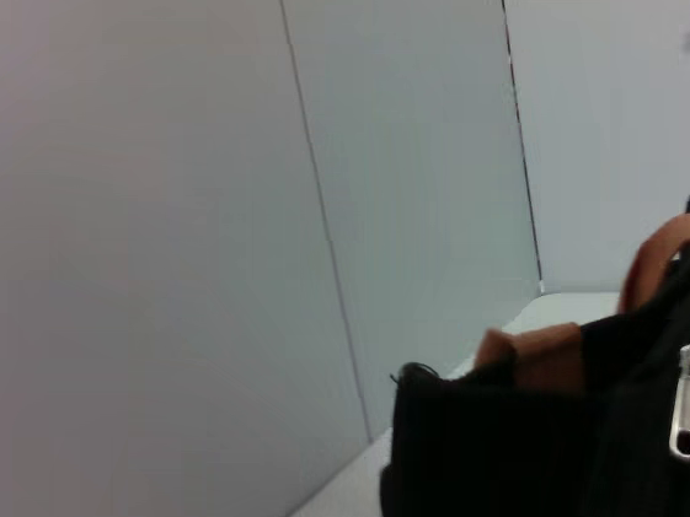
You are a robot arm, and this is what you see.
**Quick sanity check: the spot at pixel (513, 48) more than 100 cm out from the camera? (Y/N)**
N.

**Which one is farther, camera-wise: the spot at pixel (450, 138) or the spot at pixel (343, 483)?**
The spot at pixel (450, 138).

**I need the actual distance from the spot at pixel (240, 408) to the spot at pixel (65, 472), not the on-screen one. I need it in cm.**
Approximately 12.7 cm.

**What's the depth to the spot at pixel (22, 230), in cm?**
Approximately 36.6 cm.

